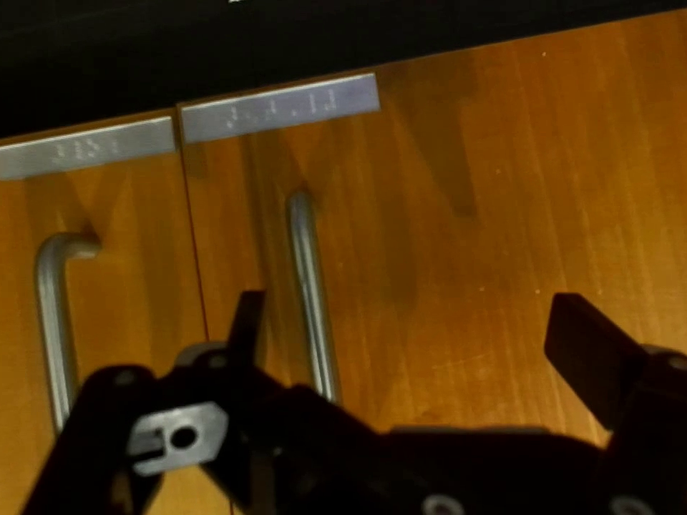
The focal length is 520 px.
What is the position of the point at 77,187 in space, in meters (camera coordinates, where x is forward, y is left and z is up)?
(0.205, 0.107, 0.028)

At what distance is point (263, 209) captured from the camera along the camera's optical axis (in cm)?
20.0

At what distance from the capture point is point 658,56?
0.20m

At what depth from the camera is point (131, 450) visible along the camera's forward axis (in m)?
0.09

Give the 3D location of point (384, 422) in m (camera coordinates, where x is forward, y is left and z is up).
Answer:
(0.194, -0.015, -0.060)

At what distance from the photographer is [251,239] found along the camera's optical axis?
19.9 cm

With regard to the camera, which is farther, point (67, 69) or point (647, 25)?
point (67, 69)

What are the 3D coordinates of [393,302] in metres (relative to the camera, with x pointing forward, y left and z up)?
(0.196, -0.018, -0.017)

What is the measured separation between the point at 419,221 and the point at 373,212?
0.057 feet

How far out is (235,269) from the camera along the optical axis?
7.83 inches

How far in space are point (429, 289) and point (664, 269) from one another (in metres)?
0.08

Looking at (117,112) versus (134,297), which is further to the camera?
(117,112)

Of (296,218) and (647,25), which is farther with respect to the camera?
(647,25)

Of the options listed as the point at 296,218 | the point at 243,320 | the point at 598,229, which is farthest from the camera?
the point at 598,229

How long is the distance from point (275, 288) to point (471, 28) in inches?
16.13

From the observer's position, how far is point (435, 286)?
196 millimetres

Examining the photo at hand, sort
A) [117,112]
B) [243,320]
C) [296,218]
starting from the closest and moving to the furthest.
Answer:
[243,320], [296,218], [117,112]

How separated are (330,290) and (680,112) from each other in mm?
141

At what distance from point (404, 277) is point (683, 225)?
100 millimetres

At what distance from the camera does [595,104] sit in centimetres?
19.7

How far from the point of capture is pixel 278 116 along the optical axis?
0.20 metres

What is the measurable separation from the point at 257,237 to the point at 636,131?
143 millimetres

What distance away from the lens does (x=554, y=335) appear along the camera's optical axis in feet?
0.53
